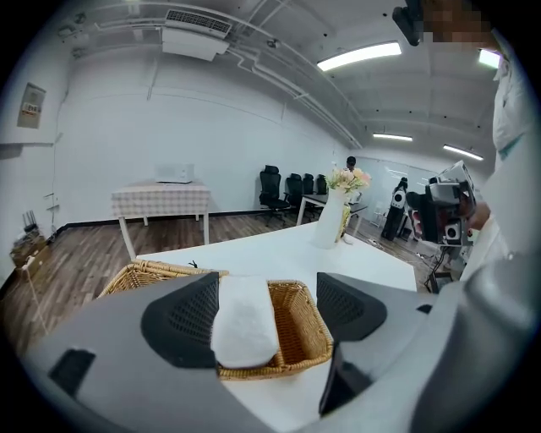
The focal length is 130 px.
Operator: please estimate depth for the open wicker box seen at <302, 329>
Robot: 0.5 ft.
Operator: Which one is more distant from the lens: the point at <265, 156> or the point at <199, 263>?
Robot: The point at <265, 156>.
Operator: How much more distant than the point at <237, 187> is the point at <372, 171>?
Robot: 4.7 ft.
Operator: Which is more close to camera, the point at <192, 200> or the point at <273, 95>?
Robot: The point at <192, 200>.
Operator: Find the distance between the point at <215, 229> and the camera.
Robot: 6.3 ft.
